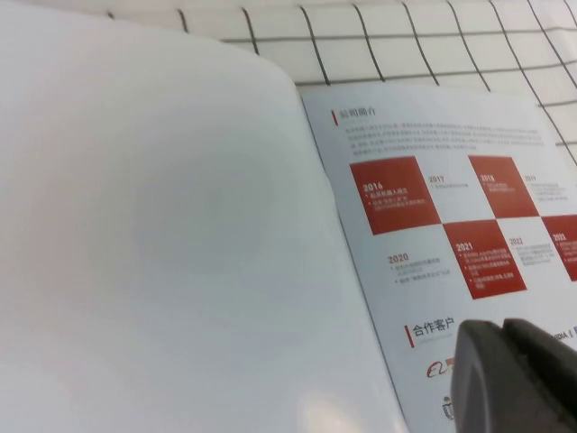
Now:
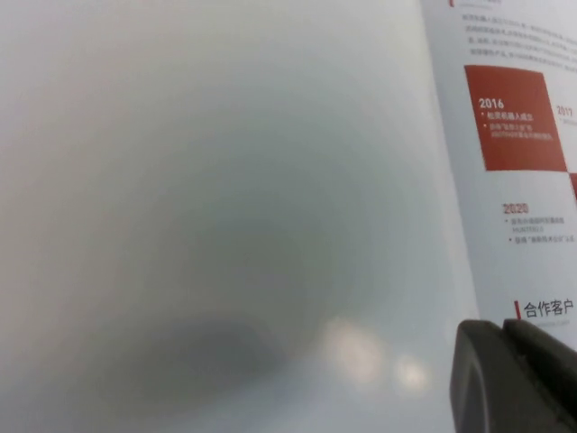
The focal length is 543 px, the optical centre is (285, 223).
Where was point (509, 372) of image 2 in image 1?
on the gripper
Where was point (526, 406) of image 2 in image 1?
on the gripper
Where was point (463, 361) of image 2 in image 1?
on the gripper
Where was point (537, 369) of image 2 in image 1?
on the gripper
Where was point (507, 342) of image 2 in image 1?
on the gripper
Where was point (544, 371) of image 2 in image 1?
on the gripper
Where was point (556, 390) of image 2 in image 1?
on the gripper
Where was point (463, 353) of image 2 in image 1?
on the gripper
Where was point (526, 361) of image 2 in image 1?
on the gripper
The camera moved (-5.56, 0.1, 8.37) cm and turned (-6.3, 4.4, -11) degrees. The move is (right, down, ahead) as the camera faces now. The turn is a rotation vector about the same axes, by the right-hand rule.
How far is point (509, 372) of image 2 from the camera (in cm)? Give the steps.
Same point in image 1: it moves with the camera, so can't triangulate
Estimated depth: about 8.8 cm
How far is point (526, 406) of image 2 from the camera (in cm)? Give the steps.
Same point in image 1: it moves with the camera, so can't triangulate
Estimated depth: about 7.9 cm
